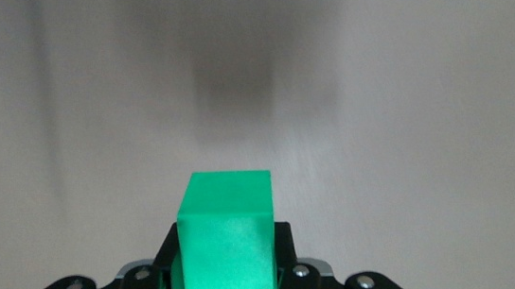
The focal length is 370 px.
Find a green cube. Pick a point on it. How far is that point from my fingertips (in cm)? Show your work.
Where the fingertips would meet: at (230, 241), depth ≈ 16.4 cm
Green cube: at (226, 211), depth ≈ 13.1 cm
Ahead = object depth - fingertip depth = 13.1 - 16.4 = -3.3 cm
Right of the fingertips ≈ 0.1 cm
Down from the fingertips ≈ -2.3 cm
Distance = √(ahead² + right² + down²) = √((-3.3)² + 0.1² + (-2.3)²) = 4.0 cm
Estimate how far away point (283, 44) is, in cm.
23.3
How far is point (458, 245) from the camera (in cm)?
25.1
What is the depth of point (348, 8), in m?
0.227
